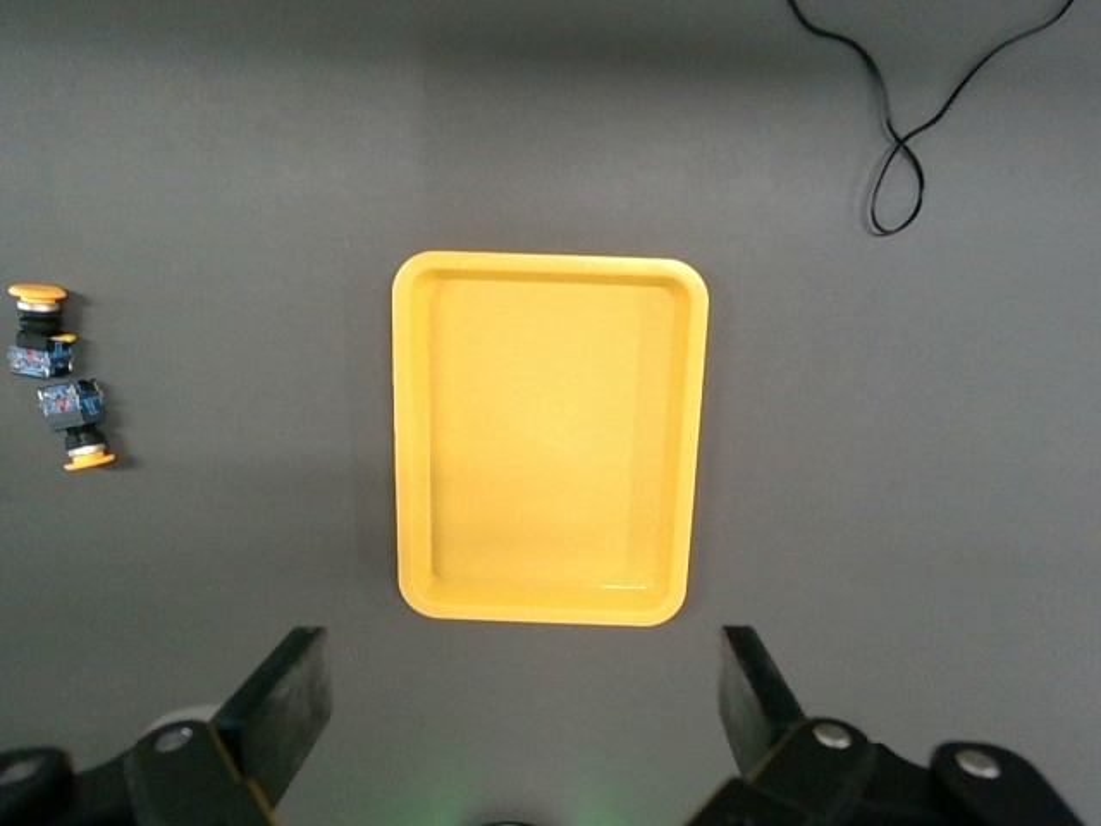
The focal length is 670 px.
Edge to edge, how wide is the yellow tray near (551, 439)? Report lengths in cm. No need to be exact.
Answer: 27 cm
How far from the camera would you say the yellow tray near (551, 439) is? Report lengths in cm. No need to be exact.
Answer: 61 cm
